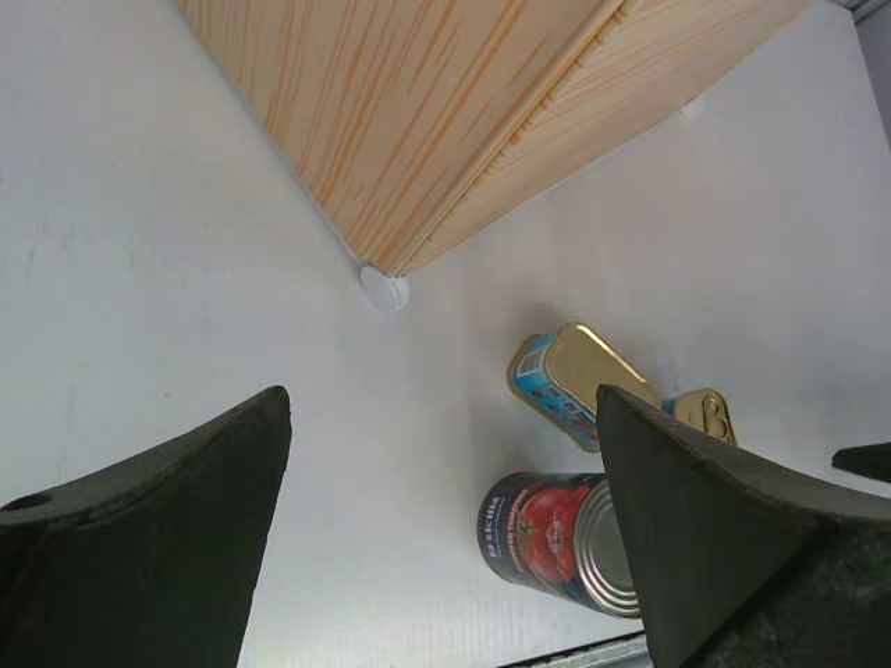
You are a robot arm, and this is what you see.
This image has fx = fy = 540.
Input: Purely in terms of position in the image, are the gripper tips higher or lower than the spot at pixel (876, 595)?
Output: higher
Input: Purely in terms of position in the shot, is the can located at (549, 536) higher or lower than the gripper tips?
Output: lower
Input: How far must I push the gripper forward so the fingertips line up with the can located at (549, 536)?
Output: approximately 2 cm
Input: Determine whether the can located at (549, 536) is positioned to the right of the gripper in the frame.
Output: yes
